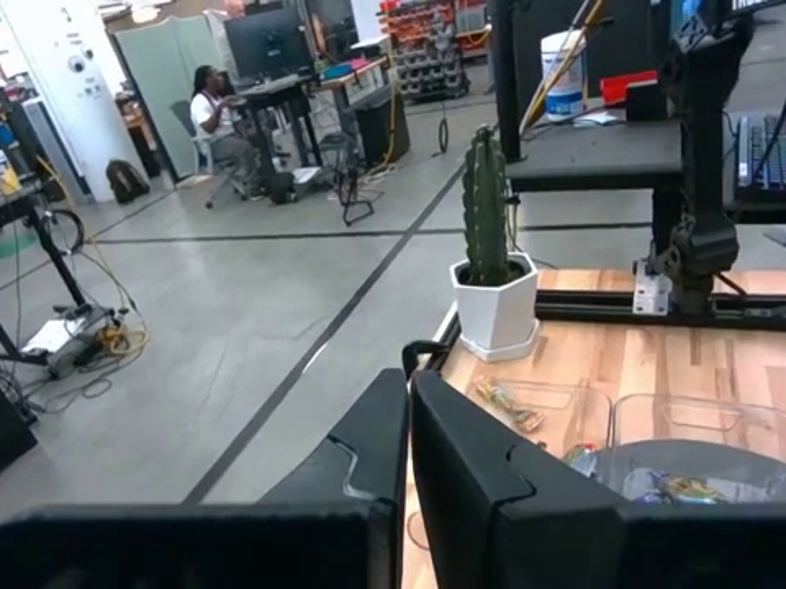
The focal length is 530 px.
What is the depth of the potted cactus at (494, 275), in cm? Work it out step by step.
Real size ≈ 36.2 cm
Opposite edges: (473, 138), (507, 359)
Apparent size = √((507 - 473)² + (359 - 138)²) = 224 px
Depth = focal length × real size / apparent size = 530 × 36.2 / 224 = 85.7 cm
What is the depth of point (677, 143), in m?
1.161
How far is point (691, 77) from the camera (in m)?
0.656
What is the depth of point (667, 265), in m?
0.832
